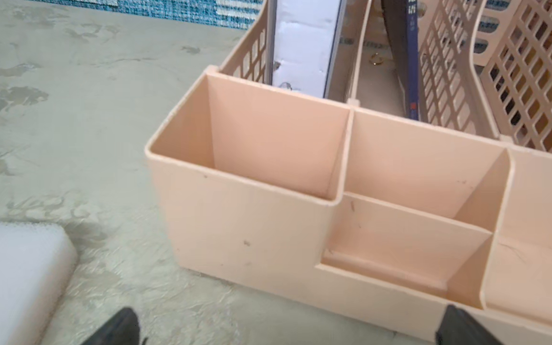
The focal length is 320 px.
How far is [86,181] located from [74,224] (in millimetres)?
35

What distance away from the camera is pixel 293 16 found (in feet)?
0.687

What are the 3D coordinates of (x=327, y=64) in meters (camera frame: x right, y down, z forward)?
(0.038, -0.074, 0.229)

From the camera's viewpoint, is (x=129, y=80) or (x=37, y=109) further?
(x=129, y=80)

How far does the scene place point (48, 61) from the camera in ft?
1.114

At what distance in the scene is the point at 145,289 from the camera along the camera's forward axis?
0.644ft

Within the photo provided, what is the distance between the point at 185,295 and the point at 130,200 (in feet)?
0.261

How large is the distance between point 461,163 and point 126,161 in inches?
9.26

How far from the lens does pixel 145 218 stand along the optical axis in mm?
227

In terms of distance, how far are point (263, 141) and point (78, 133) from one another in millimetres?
173

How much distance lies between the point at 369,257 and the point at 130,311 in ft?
0.458

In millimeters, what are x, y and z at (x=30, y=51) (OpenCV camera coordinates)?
(-260, -121, 347)

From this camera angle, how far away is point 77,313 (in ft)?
0.608

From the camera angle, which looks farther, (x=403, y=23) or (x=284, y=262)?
(x=403, y=23)

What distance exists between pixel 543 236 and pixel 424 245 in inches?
3.26

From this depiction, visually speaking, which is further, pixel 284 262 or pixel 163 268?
pixel 163 268

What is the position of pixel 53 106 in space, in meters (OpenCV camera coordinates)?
(-0.197, -0.056, 0.294)

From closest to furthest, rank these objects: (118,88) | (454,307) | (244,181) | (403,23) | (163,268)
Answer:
(454,307) < (244,181) < (163,268) < (403,23) < (118,88)

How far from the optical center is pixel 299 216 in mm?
139

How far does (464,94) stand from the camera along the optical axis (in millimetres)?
222

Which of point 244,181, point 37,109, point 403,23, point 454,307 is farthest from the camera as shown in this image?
point 37,109

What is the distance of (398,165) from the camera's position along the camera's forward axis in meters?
0.183

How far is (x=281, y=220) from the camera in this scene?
14.4 centimetres
